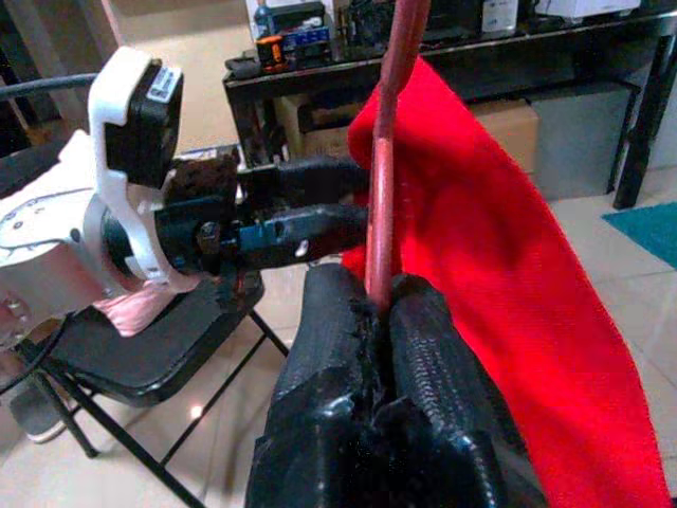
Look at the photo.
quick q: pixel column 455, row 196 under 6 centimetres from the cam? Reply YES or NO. NO
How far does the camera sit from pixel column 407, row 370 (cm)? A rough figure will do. 6 centimetres
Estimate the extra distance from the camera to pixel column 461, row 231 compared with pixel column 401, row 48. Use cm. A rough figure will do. 7 centimetres
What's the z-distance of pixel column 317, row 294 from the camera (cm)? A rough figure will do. 8 centimetres
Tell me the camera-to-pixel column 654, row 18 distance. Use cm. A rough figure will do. 112 centimetres
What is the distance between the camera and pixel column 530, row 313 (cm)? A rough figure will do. 13 centimetres
